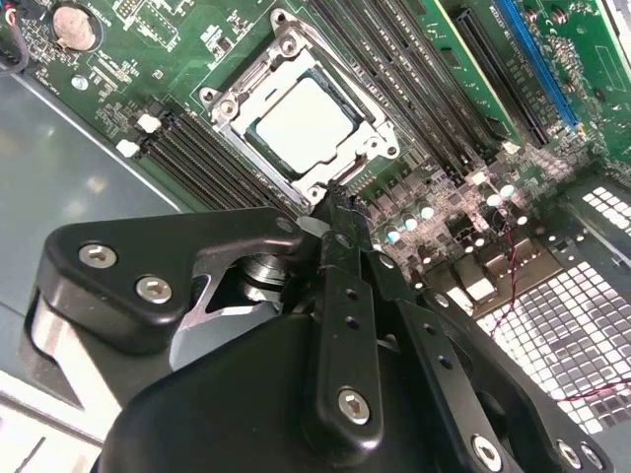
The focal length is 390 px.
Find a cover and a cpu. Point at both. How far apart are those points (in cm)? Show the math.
Cover: pixel (233, 117), depth: about 21.6 cm
Cpu: pixel (301, 123), depth: about 21.5 cm
Difference across the image: about 3.8 cm
Depth difference = 21.6 - 21.5 = 0.1 cm
Total distance = sqrt(difference across the image^2 + depth difference^2) = sqrt(3.8^2 + 0.1^2) = 3.8 cm
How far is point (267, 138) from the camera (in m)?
0.219
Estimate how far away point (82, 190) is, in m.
0.194
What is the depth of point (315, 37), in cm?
19.8
